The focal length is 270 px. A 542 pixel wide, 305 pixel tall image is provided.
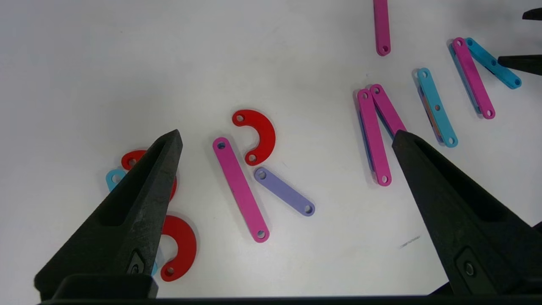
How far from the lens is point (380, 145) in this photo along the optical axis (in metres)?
0.36

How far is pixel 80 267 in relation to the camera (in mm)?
64

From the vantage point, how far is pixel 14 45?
296 mm

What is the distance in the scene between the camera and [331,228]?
343mm

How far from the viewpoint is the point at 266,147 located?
0.33 metres

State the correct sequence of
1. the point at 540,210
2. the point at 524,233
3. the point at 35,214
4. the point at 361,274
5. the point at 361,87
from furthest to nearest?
the point at 540,210, the point at 361,87, the point at 361,274, the point at 35,214, the point at 524,233

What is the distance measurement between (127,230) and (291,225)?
277 mm

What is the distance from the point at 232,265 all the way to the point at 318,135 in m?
0.19

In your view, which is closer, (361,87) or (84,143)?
(84,143)

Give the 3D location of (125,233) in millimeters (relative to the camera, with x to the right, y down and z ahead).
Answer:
(-38, 22, 73)

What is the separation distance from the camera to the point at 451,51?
1.341 feet

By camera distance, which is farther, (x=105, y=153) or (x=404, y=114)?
(x=404, y=114)

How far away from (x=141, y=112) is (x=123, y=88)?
0.113 ft

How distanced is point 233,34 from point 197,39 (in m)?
0.04

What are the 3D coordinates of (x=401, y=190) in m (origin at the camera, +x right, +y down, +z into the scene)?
(0.180, 0.054, 0.368)

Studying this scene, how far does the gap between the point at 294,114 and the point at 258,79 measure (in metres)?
0.06

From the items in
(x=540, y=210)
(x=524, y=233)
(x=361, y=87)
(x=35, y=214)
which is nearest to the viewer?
(x=524, y=233)

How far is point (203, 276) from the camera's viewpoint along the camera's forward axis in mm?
307

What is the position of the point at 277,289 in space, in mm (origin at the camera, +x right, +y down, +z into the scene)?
(11, 165, 322)

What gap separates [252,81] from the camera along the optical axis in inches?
13.51

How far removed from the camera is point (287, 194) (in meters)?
0.33

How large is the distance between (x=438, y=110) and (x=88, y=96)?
1.473ft

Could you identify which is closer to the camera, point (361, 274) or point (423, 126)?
point (361, 274)
